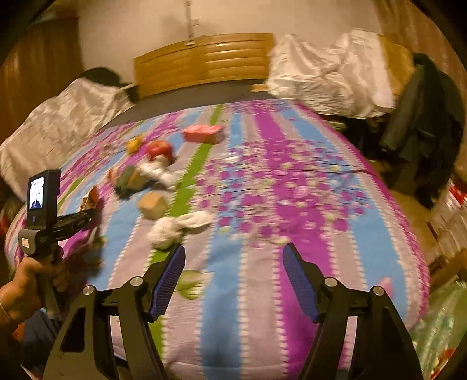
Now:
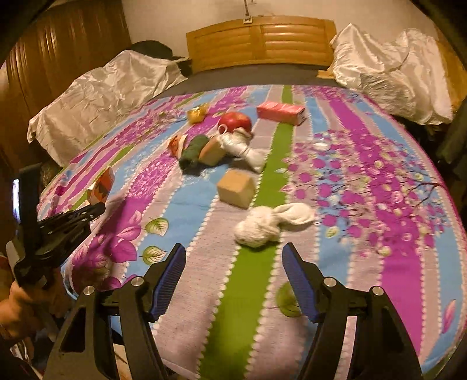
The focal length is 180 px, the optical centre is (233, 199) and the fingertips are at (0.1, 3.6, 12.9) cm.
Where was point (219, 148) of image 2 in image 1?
[141, 175]
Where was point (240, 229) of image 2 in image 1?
[149, 235]
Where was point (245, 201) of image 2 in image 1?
[158, 215]
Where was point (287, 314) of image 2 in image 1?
[186, 296]
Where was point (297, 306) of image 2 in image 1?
[191, 290]
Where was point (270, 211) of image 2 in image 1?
[171, 220]
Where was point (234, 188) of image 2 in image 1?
[147, 206]
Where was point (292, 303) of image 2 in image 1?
[187, 288]
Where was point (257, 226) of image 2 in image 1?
[158, 232]
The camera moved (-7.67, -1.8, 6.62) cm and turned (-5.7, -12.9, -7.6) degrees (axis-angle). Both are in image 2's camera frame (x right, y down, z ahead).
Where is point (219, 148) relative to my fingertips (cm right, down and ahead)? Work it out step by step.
Match in image 1: (141, 175)
Lens distortion: too large to triangulate
Estimated depth ≈ 29.6 cm
Right of the camera ≈ -2.3 cm
Down from the camera ≈ -8.7 cm
From the fingertips = (right, down, depth) − fingertips = (-2.3, -8.7, 29.6) − (0.1, 3.6, 12.9) = (-2.4, -12.3, 16.7) cm
If I closed now, would that point be between the fingertips? no
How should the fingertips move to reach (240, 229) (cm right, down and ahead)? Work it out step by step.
Match in image 1: (149, 235)
Lens distortion: too large to triangulate
Estimated depth ≈ 19.9 cm
Right of the camera = (x − centre x) × depth ÷ focal length = (240 − 233) × 19.9 ÷ 180 = 0.8 cm
Down from the camera = (y − centre y) × depth ÷ focal length = (229 − 199) × 19.9 ÷ 180 = 3.3 cm
From the fingertips = (right, down, depth) − fingertips = (0.8, 3.3, 19.9) − (0.1, 3.6, 12.9) = (0.7, -0.3, 7.0) cm
If I closed now, would that point be between the fingertips? no
